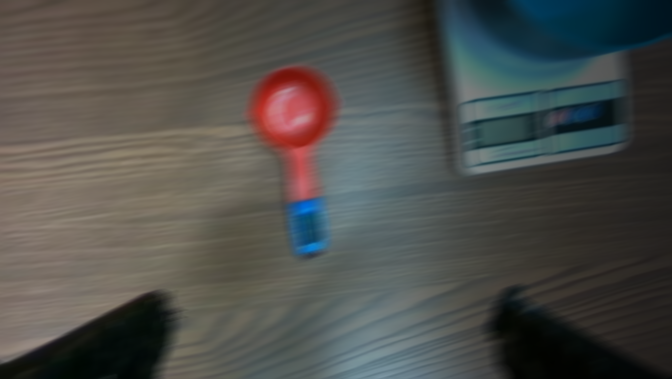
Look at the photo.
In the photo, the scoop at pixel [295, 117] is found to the left of the gripper.
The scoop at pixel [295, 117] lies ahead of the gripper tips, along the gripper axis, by 22 cm.
